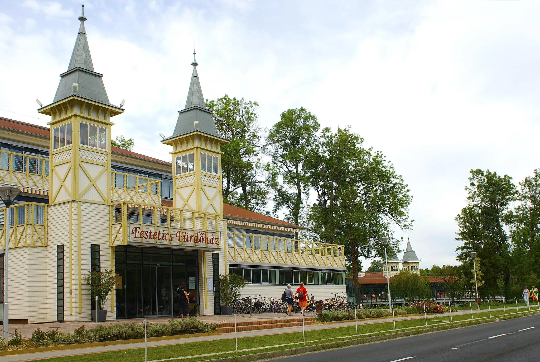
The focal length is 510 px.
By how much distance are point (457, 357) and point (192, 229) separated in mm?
16989

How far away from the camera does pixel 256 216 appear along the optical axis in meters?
41.3

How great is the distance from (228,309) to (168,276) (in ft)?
13.5

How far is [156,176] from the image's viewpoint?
1437 inches

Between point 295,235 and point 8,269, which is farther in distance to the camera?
point 295,235

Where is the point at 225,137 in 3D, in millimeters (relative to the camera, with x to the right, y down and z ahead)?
(-4762, -4720, 54812)

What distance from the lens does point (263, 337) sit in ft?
56.0

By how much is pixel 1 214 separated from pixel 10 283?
155 inches

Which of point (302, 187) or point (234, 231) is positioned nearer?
point (234, 231)

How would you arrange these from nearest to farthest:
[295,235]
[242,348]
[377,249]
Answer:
1. [242,348]
2. [295,235]
3. [377,249]

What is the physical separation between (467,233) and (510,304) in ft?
31.9

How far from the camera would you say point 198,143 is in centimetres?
3052

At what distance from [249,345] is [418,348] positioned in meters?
4.78

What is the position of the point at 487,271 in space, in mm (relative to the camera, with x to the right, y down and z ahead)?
(23855, 9953, 55781)

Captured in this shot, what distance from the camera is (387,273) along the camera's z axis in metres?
30.0

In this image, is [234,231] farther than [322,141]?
No

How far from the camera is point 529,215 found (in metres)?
68.2

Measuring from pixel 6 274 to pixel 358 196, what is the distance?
4135 centimetres

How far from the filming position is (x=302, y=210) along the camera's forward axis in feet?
189

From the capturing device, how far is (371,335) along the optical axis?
695 inches

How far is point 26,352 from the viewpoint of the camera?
13.5 m

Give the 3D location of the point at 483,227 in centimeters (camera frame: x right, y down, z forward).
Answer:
(2707, 590, 6431)

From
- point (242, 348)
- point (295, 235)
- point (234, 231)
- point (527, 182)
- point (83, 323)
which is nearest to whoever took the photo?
point (242, 348)
